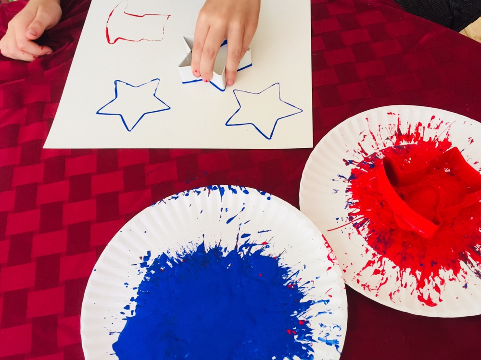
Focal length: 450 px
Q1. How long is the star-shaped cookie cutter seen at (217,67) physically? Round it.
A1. 8 cm.

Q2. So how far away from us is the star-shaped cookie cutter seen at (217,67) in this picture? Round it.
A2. 49 cm.

